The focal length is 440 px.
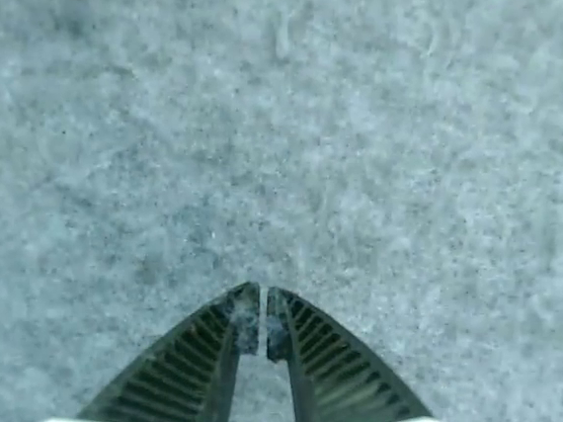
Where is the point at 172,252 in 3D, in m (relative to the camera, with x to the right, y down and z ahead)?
(-0.034, 0.013, 0.140)

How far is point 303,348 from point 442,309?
0.188 feet

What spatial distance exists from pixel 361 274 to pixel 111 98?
0.099 meters

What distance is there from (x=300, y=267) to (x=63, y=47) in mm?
108

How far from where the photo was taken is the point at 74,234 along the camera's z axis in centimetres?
14.2

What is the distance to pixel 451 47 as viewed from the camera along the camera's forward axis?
0.149 meters

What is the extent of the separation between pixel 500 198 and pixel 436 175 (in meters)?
0.022

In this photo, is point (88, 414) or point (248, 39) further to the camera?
point (248, 39)

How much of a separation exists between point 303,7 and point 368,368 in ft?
0.389

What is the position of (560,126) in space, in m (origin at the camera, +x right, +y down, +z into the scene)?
(0.092, -0.028, 0.145)

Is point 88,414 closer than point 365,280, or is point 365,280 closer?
point 88,414

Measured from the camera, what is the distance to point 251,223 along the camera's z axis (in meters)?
0.141

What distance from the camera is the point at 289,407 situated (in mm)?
133

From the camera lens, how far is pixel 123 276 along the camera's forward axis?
5.49 inches

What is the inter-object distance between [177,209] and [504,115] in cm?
11.1

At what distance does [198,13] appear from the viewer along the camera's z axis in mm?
152

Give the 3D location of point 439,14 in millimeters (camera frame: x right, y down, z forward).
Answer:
(54, -67, 151)

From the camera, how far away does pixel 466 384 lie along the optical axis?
13.3cm

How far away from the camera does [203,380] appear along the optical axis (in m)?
0.090

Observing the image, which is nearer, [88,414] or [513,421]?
[88,414]

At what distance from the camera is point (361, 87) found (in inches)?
5.79
